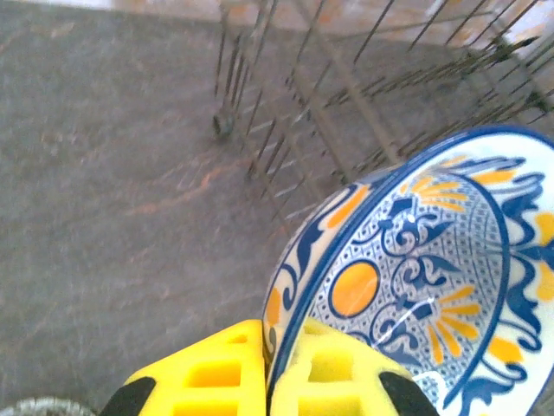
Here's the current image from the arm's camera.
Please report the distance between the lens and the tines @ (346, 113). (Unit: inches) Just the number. 20.4
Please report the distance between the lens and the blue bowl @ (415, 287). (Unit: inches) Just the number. 5.5
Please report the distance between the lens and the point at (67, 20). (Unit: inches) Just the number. 18.1
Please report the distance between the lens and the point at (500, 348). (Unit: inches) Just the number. 5.1
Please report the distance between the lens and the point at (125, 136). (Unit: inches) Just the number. 16.5
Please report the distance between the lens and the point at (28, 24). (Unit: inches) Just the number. 17.5
